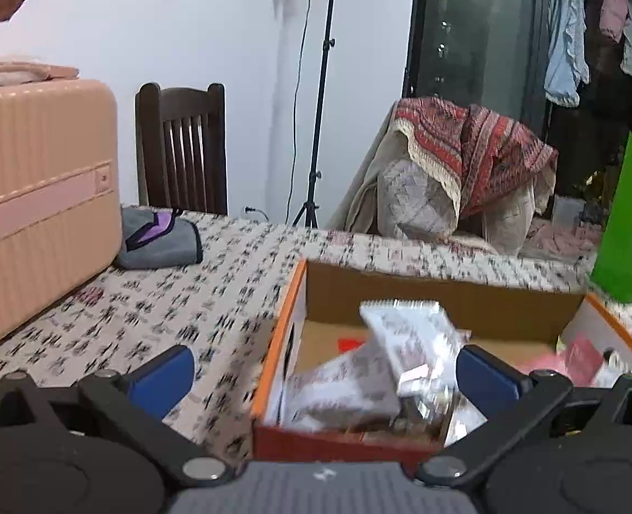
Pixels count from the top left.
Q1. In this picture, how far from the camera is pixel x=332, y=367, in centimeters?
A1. 27.1 cm.

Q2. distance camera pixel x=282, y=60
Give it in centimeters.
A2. 169.5 cm.

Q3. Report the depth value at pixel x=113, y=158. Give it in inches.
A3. 17.0 in.

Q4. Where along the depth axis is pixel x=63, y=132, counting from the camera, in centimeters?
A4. 34.3 cm.

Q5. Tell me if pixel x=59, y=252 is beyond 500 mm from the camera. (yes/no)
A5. No.

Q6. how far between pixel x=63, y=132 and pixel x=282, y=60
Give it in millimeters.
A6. 1551 mm.

